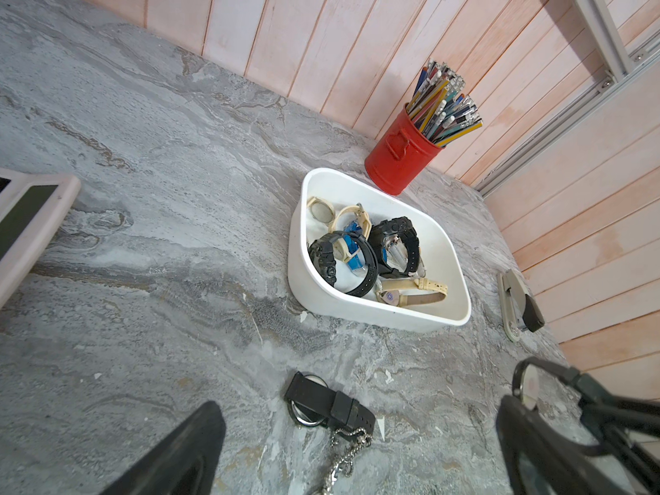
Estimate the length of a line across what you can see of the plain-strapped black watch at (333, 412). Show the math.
Real size ≈ 8.2 cm
Opposite edges: (287, 389), (372, 433)
Size in the image = √((372 - 287)² + (433 - 389)²) = 96 px
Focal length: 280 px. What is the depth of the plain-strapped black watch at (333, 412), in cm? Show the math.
Depth = focal length · real size / size in the image = 280 · 8.2 / 96 = 23.9 cm
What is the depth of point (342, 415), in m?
0.23
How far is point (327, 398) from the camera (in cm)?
24.0
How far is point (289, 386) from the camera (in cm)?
24.0
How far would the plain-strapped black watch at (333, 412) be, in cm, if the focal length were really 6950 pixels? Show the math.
Depth = focal length · real size / size in the image = 6950 · 8.2 / 96 = 593.6 cm
